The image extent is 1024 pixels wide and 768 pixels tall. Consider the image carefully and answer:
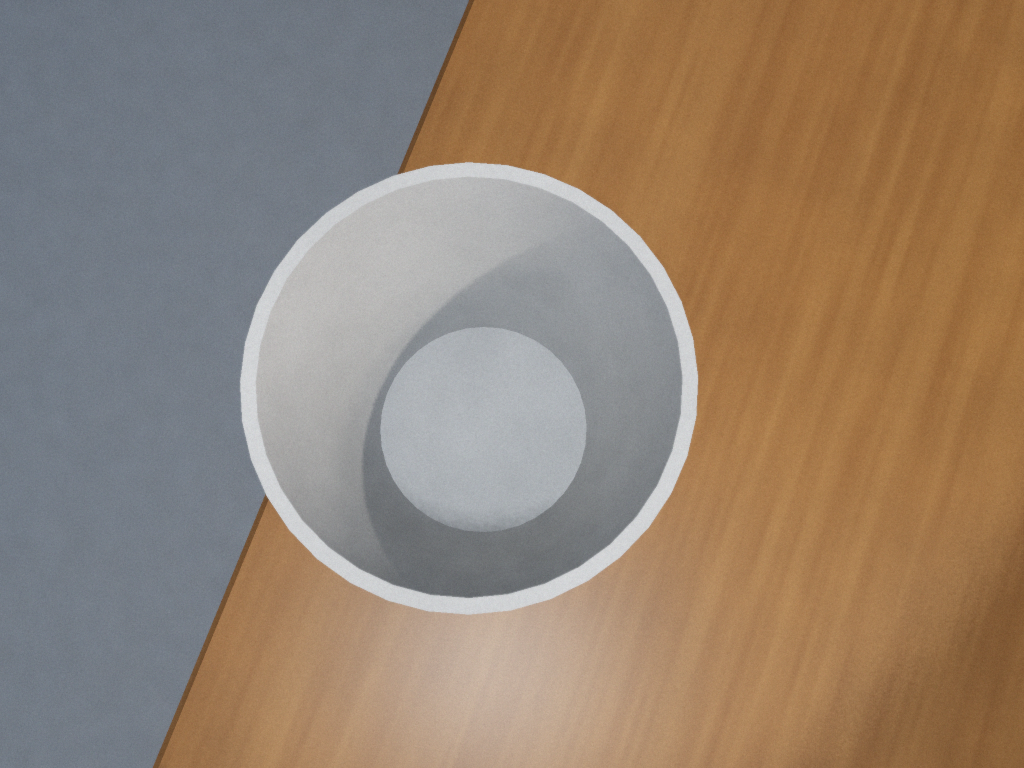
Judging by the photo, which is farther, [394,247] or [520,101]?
[520,101]

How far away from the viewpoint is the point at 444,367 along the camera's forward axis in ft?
0.88

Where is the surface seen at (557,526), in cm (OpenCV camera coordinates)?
(1.1, 3.4, 23.2)

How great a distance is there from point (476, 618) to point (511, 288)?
0.09m

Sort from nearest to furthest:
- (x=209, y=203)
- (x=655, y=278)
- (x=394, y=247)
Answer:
1. (x=655, y=278)
2. (x=394, y=247)
3. (x=209, y=203)

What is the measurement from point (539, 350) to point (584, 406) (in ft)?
0.07

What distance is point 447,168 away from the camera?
0.20 metres

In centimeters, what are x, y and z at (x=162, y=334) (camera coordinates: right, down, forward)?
(-40.9, -5.8, 113.9)

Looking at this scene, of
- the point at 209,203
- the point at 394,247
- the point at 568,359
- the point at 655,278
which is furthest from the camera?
the point at 209,203

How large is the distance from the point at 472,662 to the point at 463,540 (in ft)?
0.12

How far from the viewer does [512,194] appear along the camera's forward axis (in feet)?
0.66

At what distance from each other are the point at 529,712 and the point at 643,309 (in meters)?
0.12

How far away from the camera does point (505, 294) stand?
24.8 cm

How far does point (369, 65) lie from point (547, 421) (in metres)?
1.03

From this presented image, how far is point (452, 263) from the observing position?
9.14 inches

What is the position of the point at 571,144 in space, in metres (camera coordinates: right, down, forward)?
(0.017, -0.070, 0.283)

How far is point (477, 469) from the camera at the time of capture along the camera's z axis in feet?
0.87

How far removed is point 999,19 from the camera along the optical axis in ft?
0.95

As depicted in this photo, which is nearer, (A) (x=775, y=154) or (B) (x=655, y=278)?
(B) (x=655, y=278)

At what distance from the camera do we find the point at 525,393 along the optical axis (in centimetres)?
26.7

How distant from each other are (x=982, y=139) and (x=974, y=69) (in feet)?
0.07

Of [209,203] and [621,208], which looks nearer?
[621,208]

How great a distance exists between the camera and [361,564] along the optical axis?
0.614 feet
